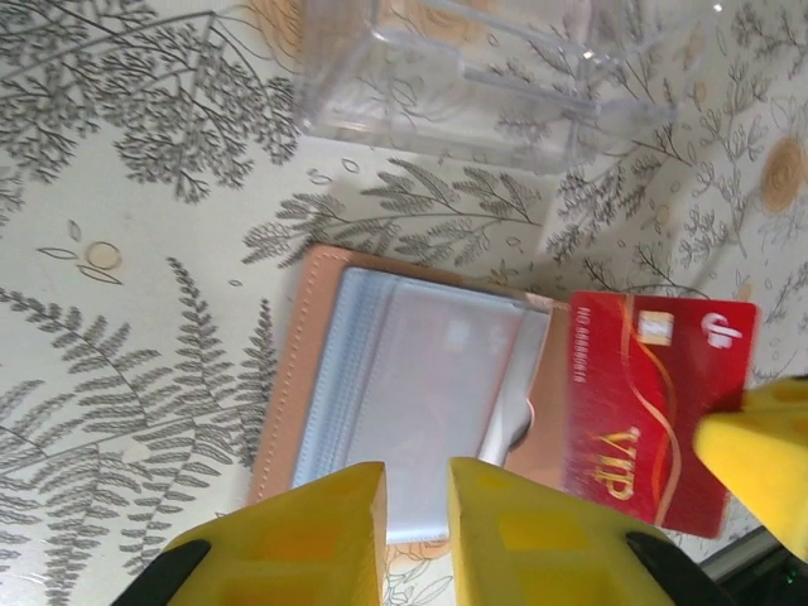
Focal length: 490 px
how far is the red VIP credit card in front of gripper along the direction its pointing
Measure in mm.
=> 65 mm.
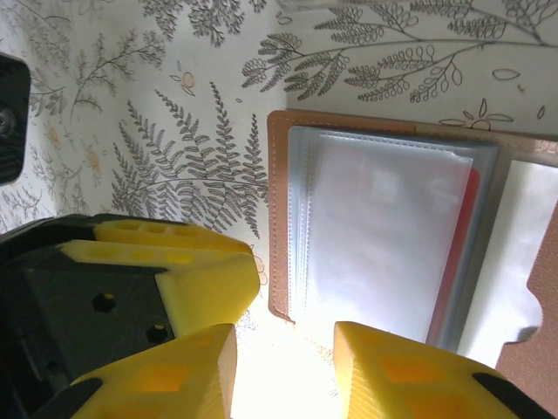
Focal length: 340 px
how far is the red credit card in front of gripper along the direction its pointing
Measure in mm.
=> 22 mm.
